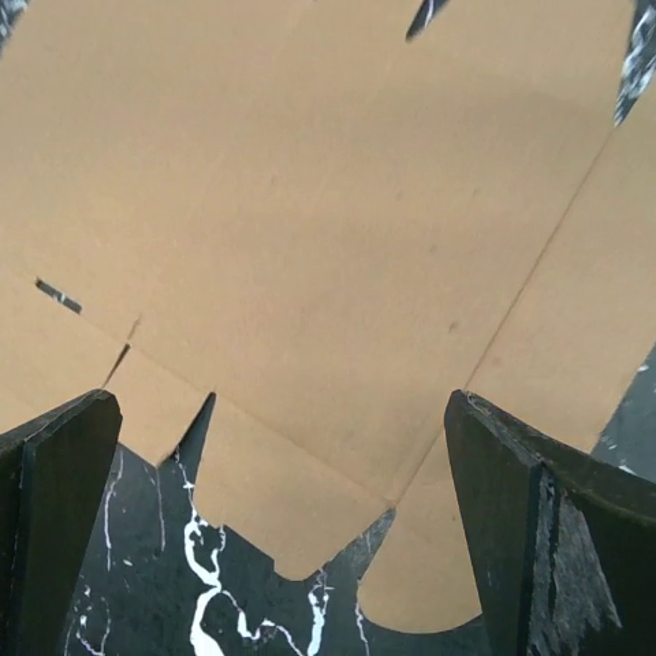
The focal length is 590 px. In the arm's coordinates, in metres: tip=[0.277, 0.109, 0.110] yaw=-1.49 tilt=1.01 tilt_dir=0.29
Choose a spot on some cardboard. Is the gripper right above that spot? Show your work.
Cardboard: pixel (345, 219)
Going straight down, the gripper lands at: (359, 400)
Error right in the image ≈ -0.005 m
Error up in the image ≈ 0.077 m
Image right, in the arm's axes = (cos(yaw), sin(yaw)) = (cos(-1.49), sin(-1.49)) = (0.081, -0.997)
Image up, in the arm's axes = (-sin(yaw), cos(yaw)) = (0.997, 0.081)
Move = error right * image right + error up * image up = -0.005 * (0.081, -0.997) + 0.077 * (0.997, 0.081) = (0.076, 0.011) m
Target = tip + move = (0.277, 0.109) + (0.076, 0.011) = (0.353, 0.120) m
Length of the move = sqrt(0.076^2 + 0.011^2) = 0.077 m
Lined up (within 0.02 m)? 0.077 >= 0.02, so no
